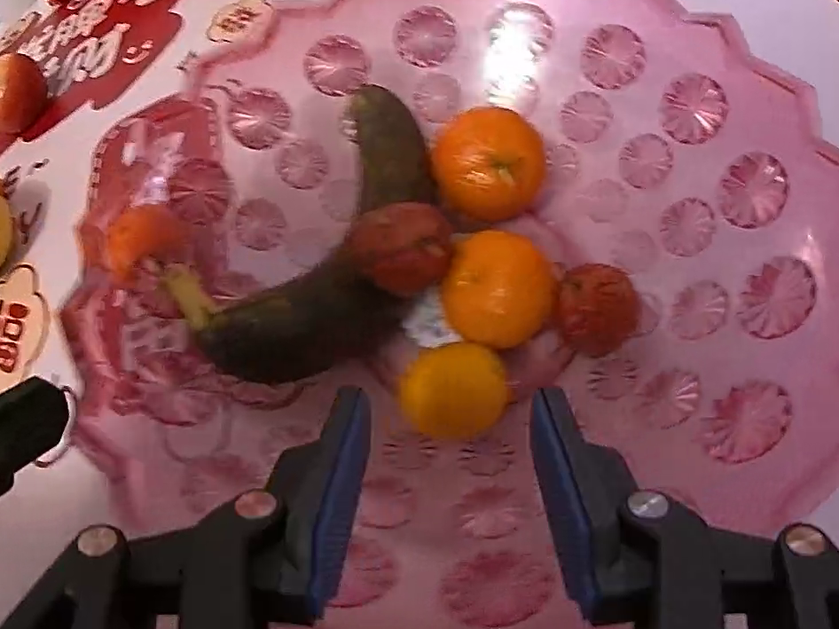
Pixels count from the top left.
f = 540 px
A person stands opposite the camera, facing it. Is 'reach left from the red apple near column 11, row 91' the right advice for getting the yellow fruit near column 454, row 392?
Yes
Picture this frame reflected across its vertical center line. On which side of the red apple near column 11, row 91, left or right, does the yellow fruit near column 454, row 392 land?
Left
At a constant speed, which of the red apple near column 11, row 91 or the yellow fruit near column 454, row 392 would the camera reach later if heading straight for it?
The red apple
